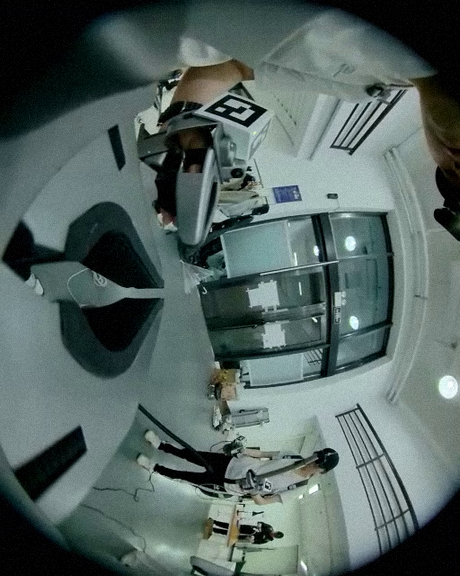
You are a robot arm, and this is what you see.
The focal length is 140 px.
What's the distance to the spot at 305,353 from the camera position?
8.8 feet
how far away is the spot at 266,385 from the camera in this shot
9.4 feet
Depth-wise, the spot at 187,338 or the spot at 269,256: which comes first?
the spot at 187,338
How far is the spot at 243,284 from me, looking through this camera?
8.4 feet
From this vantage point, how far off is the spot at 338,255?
7.3 feet
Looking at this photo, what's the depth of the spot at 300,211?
6.4 feet
